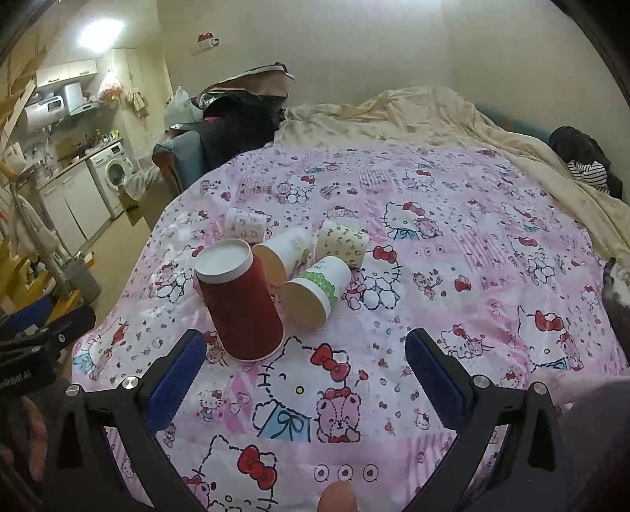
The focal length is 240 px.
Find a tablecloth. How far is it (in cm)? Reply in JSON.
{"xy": [452, 275], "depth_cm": 32.2}
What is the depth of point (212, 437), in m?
0.182
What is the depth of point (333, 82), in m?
1.285
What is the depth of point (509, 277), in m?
0.282
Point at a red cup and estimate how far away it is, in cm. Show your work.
Pixel: (240, 303)
Opposite edges: (209, 314), (267, 287)
Span in pixels = sqrt((267 - 209)^2 + (314 - 287)^2) = 64 px
Actual span: about 6.5 cm
Distance = focal length * actual span / span in pixels = 240 * 6.5 / 64 = 24.4 cm
